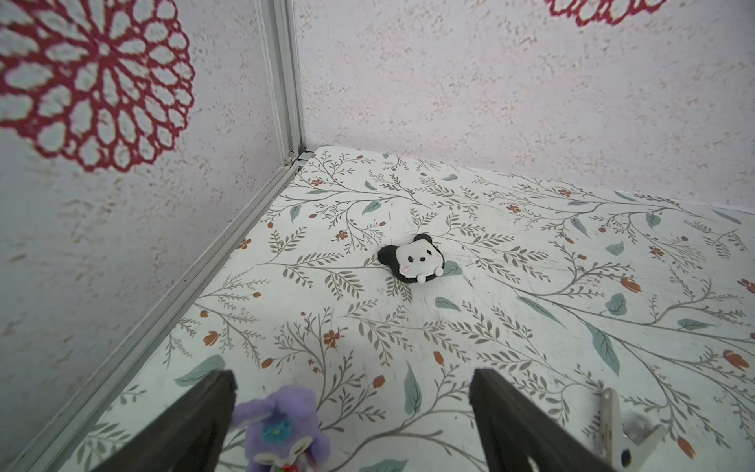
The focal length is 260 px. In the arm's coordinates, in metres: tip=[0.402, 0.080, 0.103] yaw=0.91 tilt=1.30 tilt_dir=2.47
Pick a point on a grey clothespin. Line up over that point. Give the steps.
Grey clothespin: at (625, 454)
Spot straight below the gripper: (355, 447)
Error right in the image ≈ 0.163 m
Error up in the image ≈ -0.003 m
Image right, in the arm's axes = (cos(yaw), sin(yaw)) = (cos(0.91), sin(0.91)) = (0.614, 0.790)
Image up, in the arm's axes = (-sin(yaw), cos(yaw)) = (-0.790, 0.614)
Move = error right · image right + error up · image up = 0.163 · (0.614, 0.790) + (-0.003) · (-0.790, 0.614) = (0.102, 0.127) m
Goal = tip + move = (0.402, 0.080) + (0.102, 0.127) = (0.504, 0.207) m
Length of the move = √(0.102² + 0.127²) = 0.163 m
Lined up before moving (within 0.02 m)? 0.163 ≥ 0.02, so no
